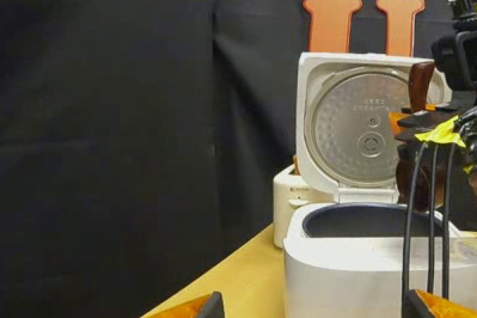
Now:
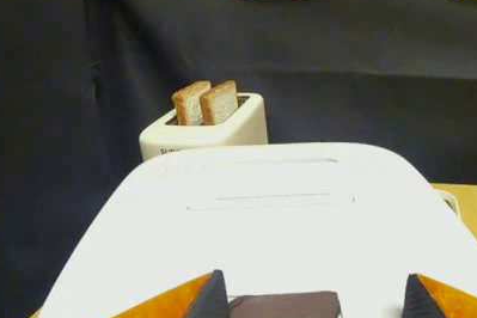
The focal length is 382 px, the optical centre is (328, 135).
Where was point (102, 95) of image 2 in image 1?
[219, 157]
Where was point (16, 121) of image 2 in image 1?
[151, 163]
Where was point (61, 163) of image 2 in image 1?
[179, 201]
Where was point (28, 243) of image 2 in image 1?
[138, 259]
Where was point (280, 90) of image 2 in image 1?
hidden
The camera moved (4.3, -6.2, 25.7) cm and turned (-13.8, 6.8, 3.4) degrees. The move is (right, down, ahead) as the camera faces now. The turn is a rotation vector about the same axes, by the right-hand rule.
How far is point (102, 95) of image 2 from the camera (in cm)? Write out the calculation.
Same point in image 1: (219, 157)
Lens distortion: too large to triangulate
Depth ~ 67.0 cm
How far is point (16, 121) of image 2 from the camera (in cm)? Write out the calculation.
Same point in image 1: (151, 163)
Lens distortion: too large to triangulate
Depth ~ 50.6 cm
